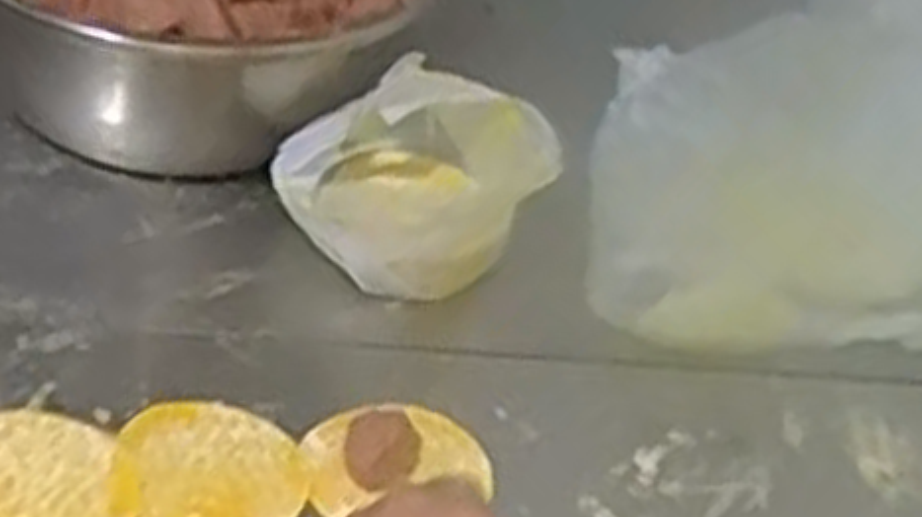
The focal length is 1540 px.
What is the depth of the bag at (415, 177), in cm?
78.3
